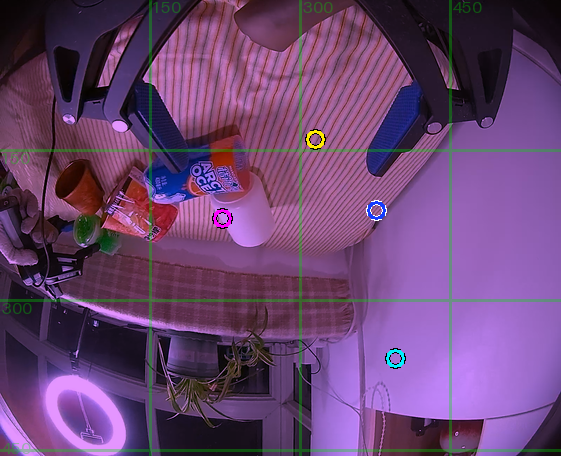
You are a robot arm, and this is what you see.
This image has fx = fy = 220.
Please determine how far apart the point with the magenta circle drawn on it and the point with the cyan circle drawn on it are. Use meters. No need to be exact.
I get 0.39 m.

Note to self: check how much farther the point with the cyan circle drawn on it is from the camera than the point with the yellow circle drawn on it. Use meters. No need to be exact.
Roughly 0.08 m farther from the camera.

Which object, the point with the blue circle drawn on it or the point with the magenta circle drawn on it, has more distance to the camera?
The point with the blue circle drawn on it sits farther back.

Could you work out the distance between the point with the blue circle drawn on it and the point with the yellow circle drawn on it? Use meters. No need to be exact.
About 0.20 m.

